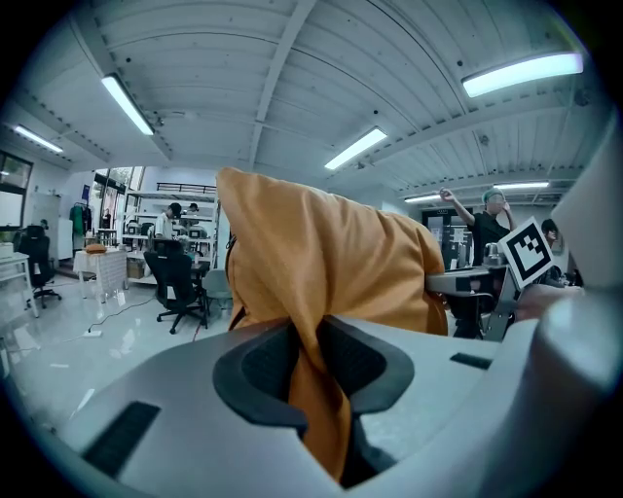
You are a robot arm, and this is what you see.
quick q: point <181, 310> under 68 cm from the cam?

nope

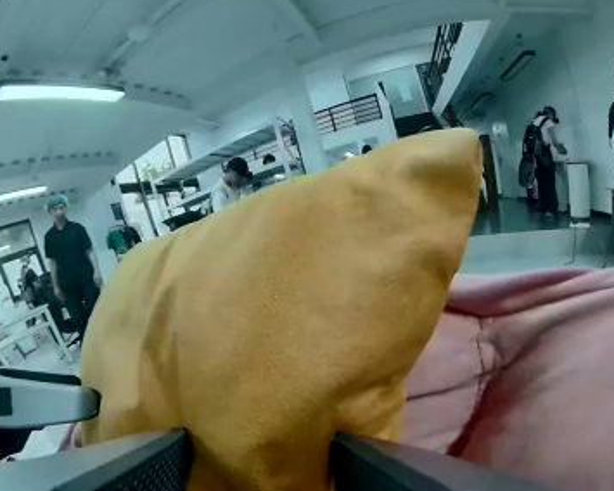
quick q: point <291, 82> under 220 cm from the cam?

nope

